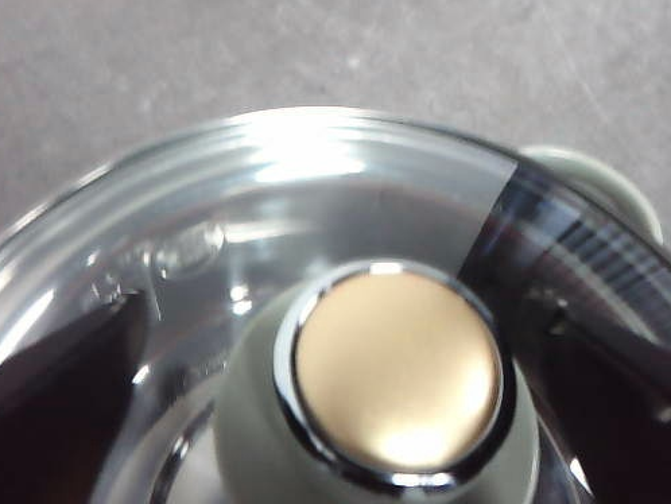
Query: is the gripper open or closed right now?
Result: looks open
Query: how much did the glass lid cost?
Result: can't tell from the photo
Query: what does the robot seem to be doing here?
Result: probably reaching to grab a lid by its knob
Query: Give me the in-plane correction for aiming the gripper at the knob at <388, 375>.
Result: 1.0 centimeters right / 0.3 centimeters down
